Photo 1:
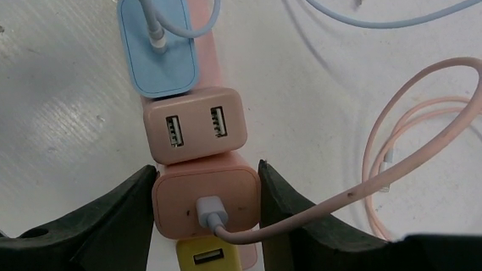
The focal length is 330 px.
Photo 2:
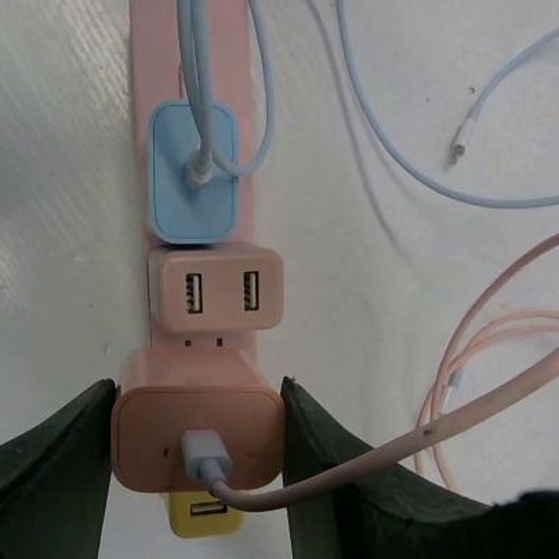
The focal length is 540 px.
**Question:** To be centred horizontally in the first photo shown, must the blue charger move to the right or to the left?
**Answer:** right

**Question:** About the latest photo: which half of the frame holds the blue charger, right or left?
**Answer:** left

